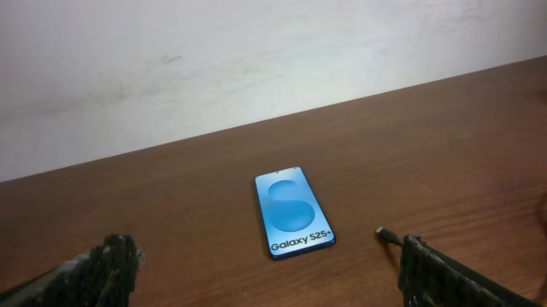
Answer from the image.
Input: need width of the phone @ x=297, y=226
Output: 2.9 inches
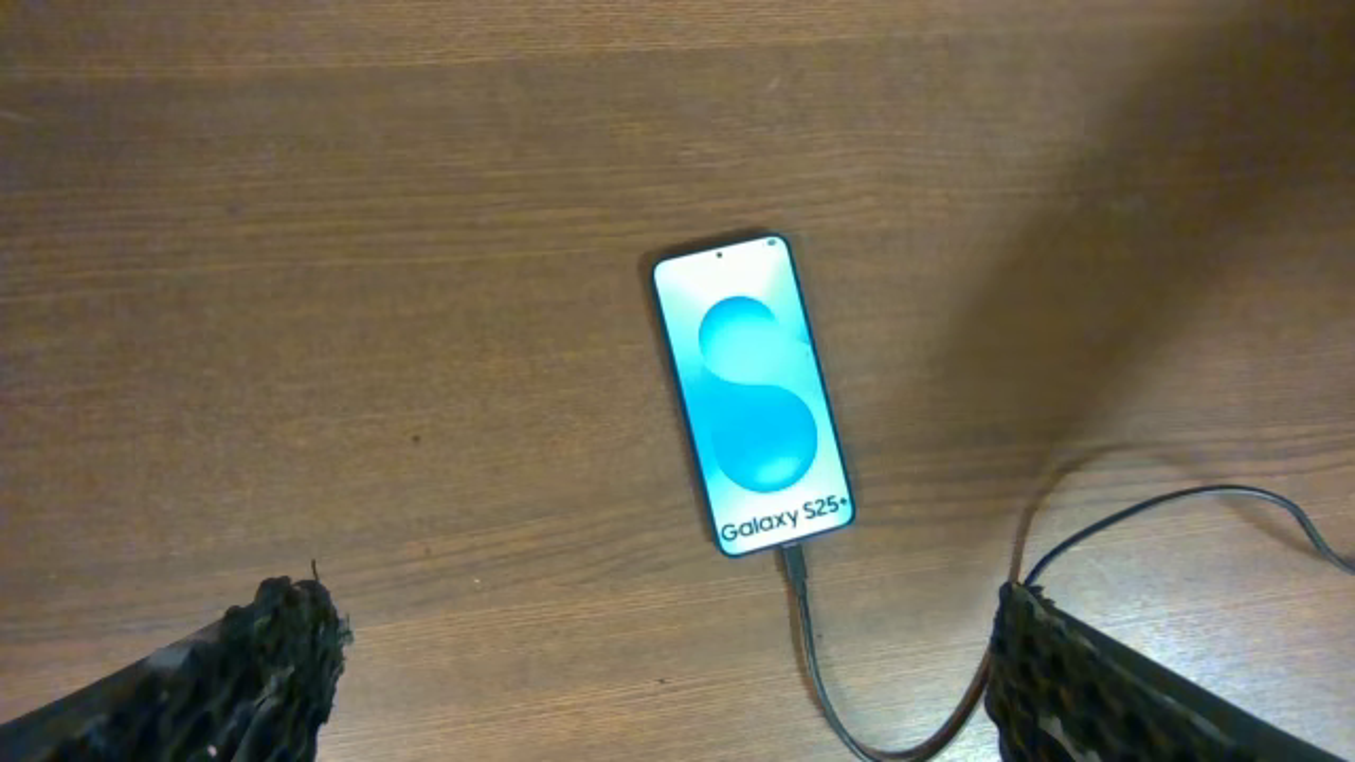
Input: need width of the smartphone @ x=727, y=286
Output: 2.9 inches
